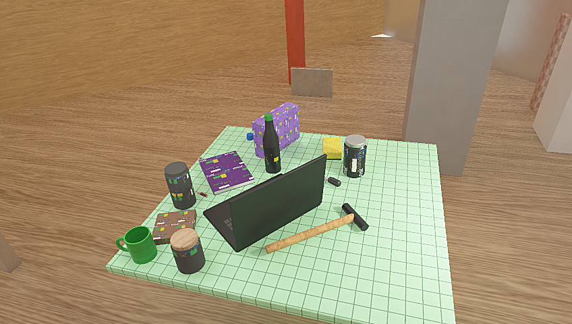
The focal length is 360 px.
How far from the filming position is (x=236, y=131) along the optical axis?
5.322 feet

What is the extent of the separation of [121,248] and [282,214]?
1.548ft

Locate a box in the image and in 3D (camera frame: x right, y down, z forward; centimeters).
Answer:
(172,225), at (-35.1, 19.5, 109.9)

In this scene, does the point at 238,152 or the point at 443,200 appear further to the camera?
the point at 443,200

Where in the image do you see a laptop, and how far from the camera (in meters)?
[269,204], 0.995 meters

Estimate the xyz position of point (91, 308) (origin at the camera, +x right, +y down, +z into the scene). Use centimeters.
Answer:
(-90.7, 68.1, 166.1)

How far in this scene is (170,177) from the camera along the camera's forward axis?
111.8 centimetres

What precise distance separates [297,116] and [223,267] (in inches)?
28.46

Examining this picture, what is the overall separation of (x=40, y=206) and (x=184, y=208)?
1694mm

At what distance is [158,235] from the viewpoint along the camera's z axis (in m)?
1.06

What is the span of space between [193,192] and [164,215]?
0.12 metres

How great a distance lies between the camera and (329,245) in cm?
102.6

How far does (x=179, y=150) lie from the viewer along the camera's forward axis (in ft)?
9.20

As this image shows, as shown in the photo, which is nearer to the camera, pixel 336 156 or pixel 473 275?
pixel 336 156

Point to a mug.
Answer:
[139,249]

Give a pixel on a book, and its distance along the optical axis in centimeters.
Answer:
(226,172), 133.1 centimeters

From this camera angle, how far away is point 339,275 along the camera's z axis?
93.9 cm

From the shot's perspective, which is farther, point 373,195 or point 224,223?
point 373,195

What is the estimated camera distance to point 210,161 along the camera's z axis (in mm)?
1399

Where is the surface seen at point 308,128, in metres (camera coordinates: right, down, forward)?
(0.189, -0.279, 2.976)

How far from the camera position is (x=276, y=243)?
3.315 ft
